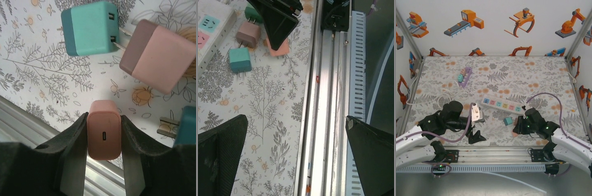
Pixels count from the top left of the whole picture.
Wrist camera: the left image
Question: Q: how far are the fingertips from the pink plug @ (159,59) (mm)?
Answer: 70

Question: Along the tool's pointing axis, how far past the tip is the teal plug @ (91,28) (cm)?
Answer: 4.6

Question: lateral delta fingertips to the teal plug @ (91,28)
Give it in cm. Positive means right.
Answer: -1.1

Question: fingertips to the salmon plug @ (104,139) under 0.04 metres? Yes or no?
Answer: yes

